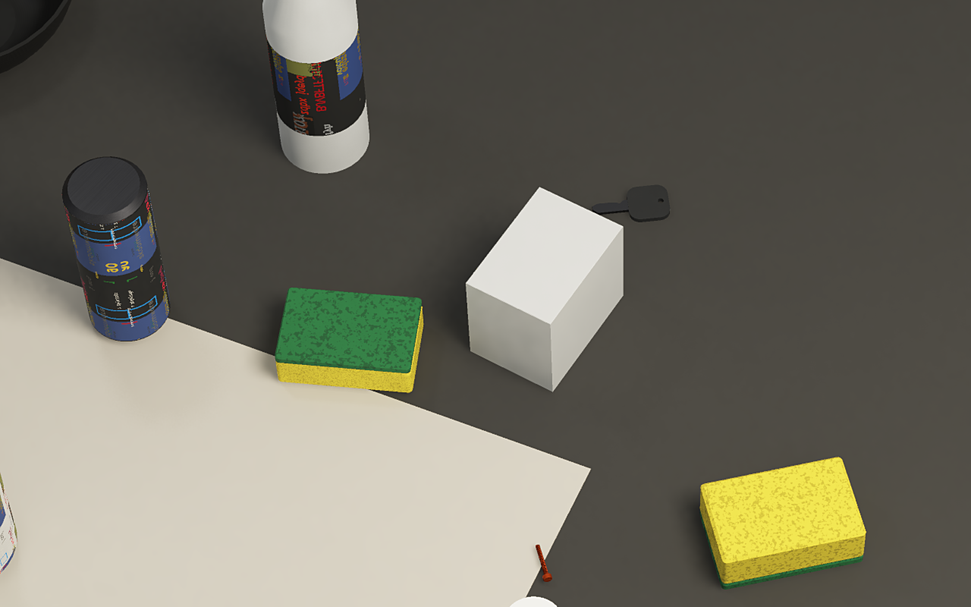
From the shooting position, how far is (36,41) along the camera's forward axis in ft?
7.246

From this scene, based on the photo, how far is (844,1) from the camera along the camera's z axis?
2.268m

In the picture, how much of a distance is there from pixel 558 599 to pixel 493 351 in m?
0.181

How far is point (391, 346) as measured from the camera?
207.6 cm

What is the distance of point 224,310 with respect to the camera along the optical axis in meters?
2.133

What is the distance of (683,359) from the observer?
2097 mm

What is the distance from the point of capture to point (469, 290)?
2.050m

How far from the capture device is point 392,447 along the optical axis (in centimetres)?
206.5

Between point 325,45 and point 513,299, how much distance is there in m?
0.209

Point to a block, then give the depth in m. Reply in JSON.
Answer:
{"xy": [545, 288], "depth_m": 2.041}

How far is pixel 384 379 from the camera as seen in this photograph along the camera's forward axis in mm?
2078

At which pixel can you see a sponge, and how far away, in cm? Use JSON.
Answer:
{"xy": [349, 339], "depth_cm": 208.0}

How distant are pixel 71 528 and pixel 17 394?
111mm

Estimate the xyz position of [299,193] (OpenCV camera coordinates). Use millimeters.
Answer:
(-124, -74, 2187)

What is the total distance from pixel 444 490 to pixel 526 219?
0.590 feet

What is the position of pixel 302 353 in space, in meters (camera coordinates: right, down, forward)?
(-0.116, 0.032, 2.075)
